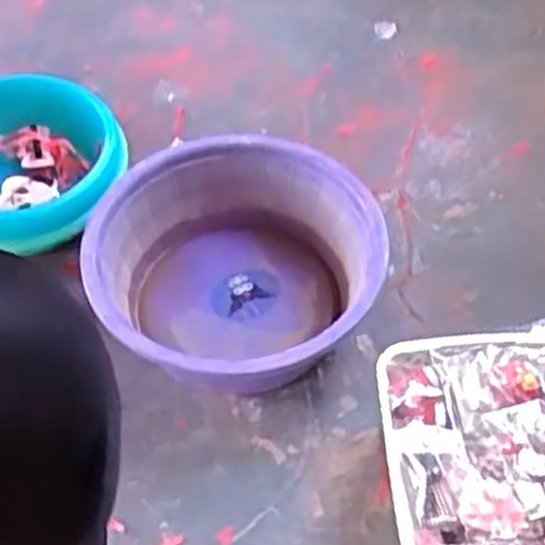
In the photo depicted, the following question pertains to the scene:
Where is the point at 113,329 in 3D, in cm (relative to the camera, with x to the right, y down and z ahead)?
(-14.4, 5.1, 75.4)

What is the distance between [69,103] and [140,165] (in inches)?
5.49

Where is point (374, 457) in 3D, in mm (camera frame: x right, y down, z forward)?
(96, 174, 799)

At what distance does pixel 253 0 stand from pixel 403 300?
53.4 cm

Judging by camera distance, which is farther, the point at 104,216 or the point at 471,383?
the point at 104,216

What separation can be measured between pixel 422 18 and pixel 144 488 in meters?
0.776

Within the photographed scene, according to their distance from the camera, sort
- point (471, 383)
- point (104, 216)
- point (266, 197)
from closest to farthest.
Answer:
1. point (471, 383)
2. point (104, 216)
3. point (266, 197)

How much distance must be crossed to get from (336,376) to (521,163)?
0.369 meters

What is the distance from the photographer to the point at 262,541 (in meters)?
0.758

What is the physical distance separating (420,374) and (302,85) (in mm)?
535

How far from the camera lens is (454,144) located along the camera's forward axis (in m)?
1.045

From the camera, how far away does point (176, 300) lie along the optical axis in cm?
90.7

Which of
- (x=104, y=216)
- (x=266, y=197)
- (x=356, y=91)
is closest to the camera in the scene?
(x=104, y=216)

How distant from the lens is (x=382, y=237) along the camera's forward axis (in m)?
0.817

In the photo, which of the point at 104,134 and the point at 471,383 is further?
the point at 104,134

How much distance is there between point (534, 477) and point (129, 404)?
0.378 meters

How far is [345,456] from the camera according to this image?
803 millimetres

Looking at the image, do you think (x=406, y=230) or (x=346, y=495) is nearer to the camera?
(x=346, y=495)

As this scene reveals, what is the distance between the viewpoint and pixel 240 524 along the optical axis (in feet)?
2.512

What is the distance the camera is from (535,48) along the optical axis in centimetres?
115.4

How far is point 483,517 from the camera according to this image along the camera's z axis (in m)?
0.656

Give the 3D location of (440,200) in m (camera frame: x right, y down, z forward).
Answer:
(0.198, -0.085, 1.001)

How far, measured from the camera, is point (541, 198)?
991 millimetres
